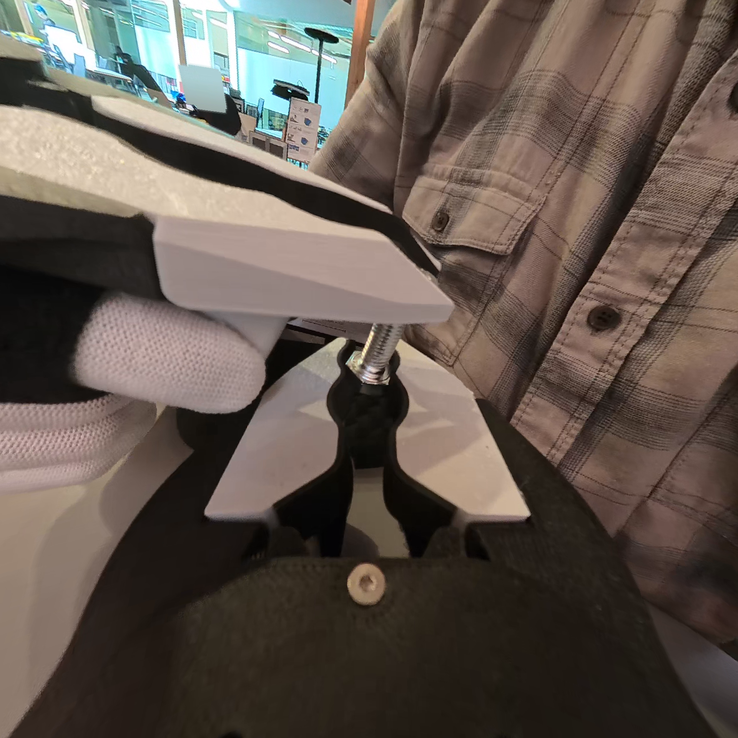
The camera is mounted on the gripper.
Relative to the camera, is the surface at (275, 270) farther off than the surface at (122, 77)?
no
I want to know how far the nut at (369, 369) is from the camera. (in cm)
10.3
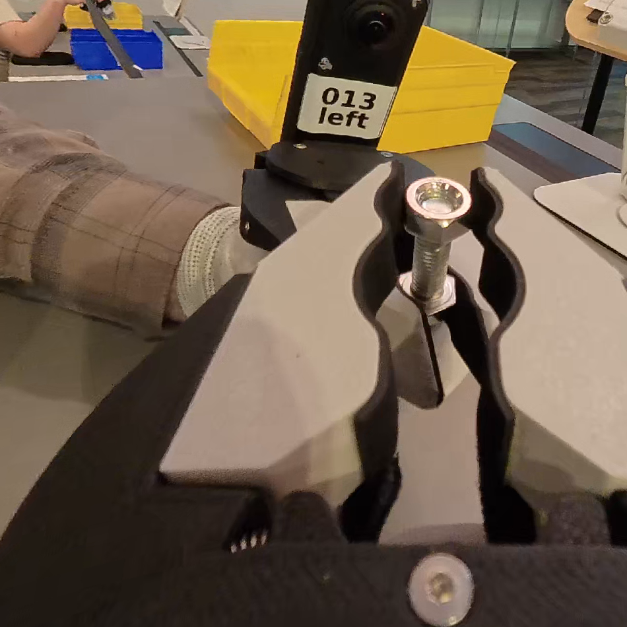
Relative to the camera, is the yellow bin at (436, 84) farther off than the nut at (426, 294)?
yes
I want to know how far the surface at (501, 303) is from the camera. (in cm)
9.9
